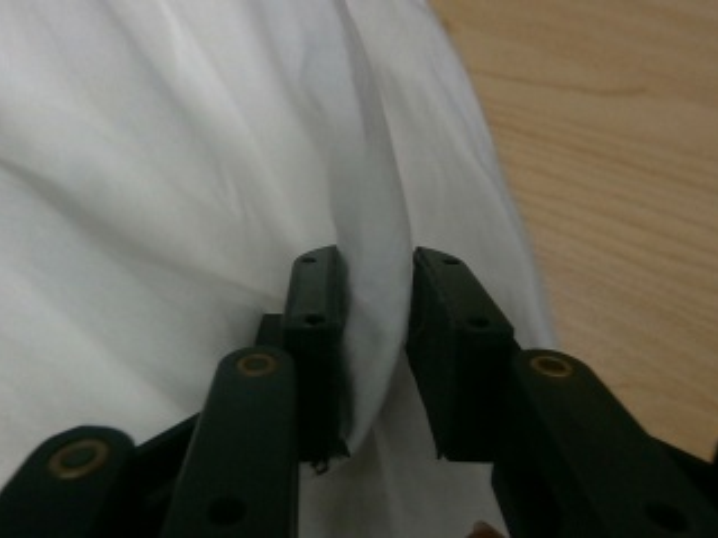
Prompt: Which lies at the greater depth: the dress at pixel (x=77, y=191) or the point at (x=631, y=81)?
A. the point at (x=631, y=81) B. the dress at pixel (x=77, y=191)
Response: A.

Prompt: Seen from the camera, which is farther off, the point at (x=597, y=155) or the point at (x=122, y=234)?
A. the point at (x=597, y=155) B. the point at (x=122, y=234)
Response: A.

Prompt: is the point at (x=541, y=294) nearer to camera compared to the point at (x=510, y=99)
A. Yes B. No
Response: A.

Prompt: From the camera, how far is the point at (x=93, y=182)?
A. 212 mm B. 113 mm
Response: B.

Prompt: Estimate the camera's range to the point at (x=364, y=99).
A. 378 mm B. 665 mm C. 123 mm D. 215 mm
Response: C.

